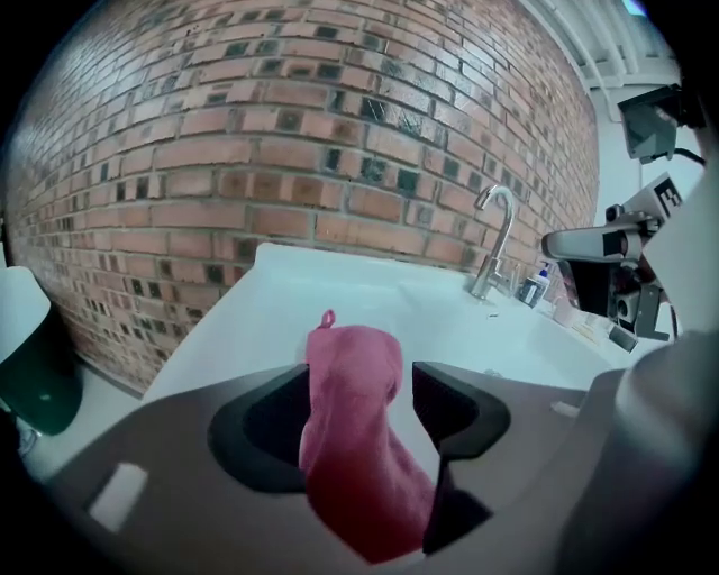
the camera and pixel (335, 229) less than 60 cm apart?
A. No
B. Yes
B. Yes
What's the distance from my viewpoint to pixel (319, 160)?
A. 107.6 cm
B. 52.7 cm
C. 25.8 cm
C. 25.8 cm
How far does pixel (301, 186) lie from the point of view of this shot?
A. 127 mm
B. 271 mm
B. 271 mm
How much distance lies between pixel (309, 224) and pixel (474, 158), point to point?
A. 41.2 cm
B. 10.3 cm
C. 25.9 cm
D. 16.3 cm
A. 41.2 cm
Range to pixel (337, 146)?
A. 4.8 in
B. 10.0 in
B. 10.0 in
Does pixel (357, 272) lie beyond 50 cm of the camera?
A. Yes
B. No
B. No
